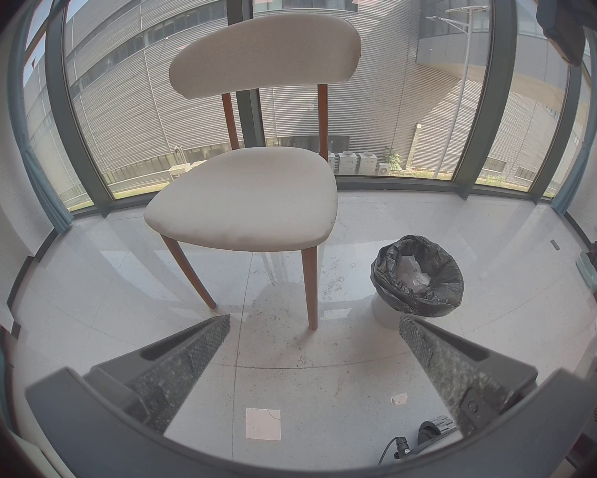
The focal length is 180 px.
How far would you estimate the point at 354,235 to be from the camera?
0.83 m

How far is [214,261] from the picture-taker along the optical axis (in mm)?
760

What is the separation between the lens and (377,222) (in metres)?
0.88

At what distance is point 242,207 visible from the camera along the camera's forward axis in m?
0.28

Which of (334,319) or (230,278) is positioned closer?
(334,319)

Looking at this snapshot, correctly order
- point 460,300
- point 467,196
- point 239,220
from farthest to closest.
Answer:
point 467,196 > point 460,300 > point 239,220

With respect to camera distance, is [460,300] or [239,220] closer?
[239,220]

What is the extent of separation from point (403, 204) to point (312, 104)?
2.595 ft

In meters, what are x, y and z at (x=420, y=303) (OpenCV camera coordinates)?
(0.256, 0.139, 0.321)

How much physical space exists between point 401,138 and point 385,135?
0.392ft

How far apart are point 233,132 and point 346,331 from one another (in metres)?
0.76

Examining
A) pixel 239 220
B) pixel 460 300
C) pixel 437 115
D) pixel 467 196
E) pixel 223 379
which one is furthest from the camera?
pixel 467 196

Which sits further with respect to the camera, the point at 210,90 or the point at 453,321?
the point at 453,321

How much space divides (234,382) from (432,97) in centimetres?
163.1

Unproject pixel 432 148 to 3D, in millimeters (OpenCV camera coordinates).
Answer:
(911, -612, 944)

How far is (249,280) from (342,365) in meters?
0.45

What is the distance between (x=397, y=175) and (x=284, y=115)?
2.786ft

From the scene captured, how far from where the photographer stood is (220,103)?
75.7cm

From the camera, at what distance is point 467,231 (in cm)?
80.3

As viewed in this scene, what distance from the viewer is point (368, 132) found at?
2.991ft

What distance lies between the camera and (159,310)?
59.7 centimetres

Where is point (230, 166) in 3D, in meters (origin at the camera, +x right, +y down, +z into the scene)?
(-0.168, -0.176, 0.406)

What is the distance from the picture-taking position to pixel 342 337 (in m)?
0.53
